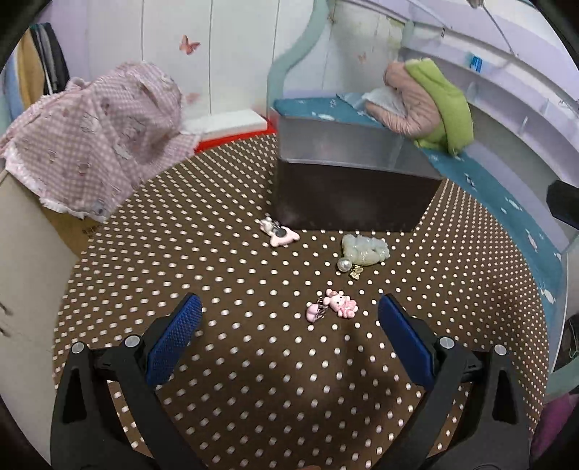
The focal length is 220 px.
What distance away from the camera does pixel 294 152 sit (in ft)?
0.497

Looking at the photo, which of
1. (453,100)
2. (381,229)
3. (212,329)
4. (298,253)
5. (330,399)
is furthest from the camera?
(453,100)

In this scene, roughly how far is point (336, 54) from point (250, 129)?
892 mm

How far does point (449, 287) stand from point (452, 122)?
4.133ft

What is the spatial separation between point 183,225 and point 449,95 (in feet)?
4.790

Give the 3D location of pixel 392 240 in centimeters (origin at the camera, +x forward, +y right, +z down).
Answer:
(19.4, 9.7, 0.7)

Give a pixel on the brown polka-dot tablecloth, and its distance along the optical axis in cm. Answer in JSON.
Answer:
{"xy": [224, 253], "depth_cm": 17.2}

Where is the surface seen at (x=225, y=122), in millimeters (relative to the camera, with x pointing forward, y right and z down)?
(1112, -362, -628)

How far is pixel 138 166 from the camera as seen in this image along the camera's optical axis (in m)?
0.586

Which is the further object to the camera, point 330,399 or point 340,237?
point 340,237

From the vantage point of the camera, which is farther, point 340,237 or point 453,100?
point 453,100

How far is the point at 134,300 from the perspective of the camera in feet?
0.441

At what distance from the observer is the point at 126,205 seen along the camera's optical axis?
200 millimetres

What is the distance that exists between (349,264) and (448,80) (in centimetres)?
178.8

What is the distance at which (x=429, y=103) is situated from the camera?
2.919ft

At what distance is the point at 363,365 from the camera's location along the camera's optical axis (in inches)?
4.73

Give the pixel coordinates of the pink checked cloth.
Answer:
[98,145]

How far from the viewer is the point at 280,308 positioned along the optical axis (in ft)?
0.477

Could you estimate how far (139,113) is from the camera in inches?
23.08
